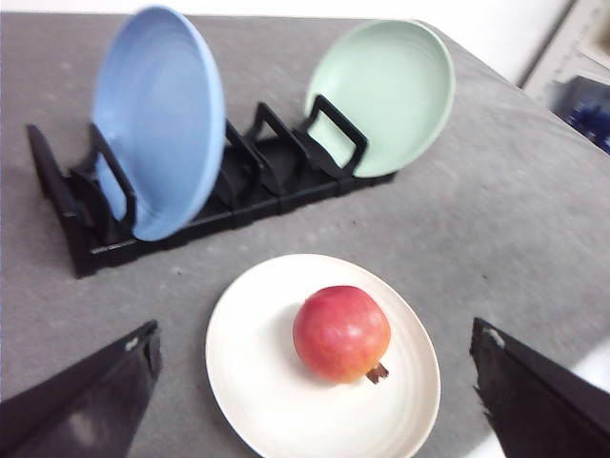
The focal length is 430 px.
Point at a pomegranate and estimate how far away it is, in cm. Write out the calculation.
Pixel: (342, 332)
Opposite edges: (293, 334), (391, 334)
Size in pixels = 391 - 293 = 98 px
True size ≈ 8.3 cm
Distance = focal length * true size / size in pixels = 430 * 8.3 / 98 = 36.4 cm
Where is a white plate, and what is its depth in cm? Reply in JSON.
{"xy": [258, 402], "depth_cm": 35.0}
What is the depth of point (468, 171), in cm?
67.7
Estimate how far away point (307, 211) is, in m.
0.52
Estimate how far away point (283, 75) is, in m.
0.73
